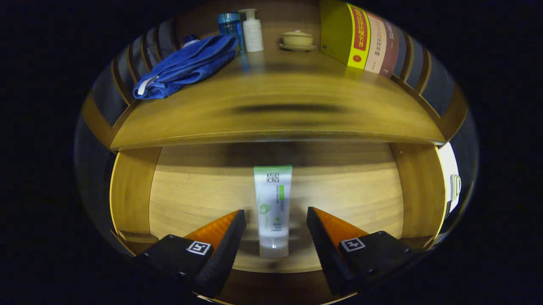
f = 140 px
**What's the depth to the spot at pixel (336, 195), in cm? Number only.**
17.3

**What's the depth to the spot at pixel (164, 204), in cm? Number only.**
16.7

**What's the depth to the spot at pixel (158, 155), in cm? Number only.**
21.6

**What's the depth to the spot at pixel (168, 223), in cm? Number only.**
15.1

